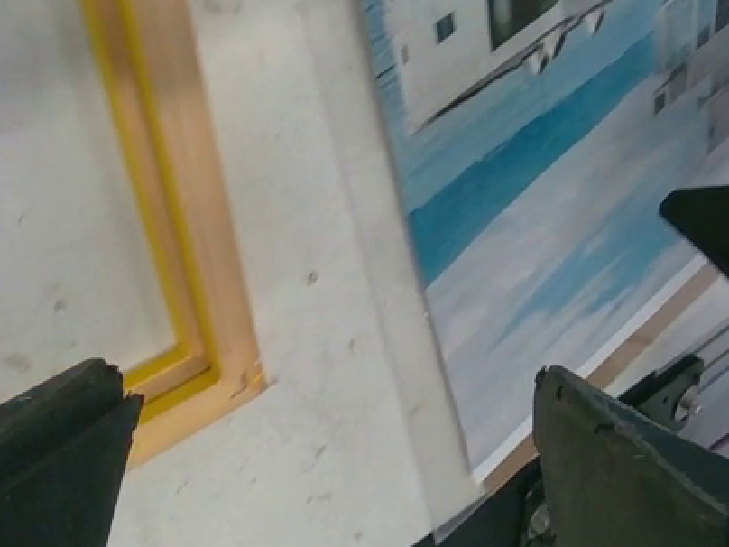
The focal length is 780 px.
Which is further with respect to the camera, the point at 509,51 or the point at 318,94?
the point at 509,51

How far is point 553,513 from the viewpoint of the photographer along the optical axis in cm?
13.3

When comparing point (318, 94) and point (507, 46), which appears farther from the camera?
point (507, 46)

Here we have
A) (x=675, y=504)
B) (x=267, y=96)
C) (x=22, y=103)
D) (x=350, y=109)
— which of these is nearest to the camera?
(x=675, y=504)

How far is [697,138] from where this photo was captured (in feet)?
1.413

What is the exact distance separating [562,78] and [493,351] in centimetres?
13.2

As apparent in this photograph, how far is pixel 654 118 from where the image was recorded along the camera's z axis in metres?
0.392

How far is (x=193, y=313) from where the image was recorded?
249 millimetres

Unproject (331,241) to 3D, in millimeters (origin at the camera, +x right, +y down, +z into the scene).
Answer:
(-12, -12, 288)

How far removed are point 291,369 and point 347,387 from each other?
1.41 inches

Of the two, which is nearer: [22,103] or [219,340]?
[22,103]

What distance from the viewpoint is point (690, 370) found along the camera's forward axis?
1.874 ft

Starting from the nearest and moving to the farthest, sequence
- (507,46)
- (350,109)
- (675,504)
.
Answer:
1. (675,504)
2. (350,109)
3. (507,46)

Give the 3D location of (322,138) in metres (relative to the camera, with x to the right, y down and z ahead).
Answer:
(-0.015, -0.046, 0.265)

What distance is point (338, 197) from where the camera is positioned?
282 millimetres

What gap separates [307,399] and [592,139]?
17.8 cm

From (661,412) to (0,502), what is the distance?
1.774 feet

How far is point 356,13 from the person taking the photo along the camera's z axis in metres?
0.251

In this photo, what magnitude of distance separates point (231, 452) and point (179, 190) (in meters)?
0.123

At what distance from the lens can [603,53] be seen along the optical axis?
342 mm

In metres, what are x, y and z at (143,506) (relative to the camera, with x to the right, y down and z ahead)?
(-0.081, 0.085, 0.281)

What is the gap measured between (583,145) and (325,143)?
0.149 metres

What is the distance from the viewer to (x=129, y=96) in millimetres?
209
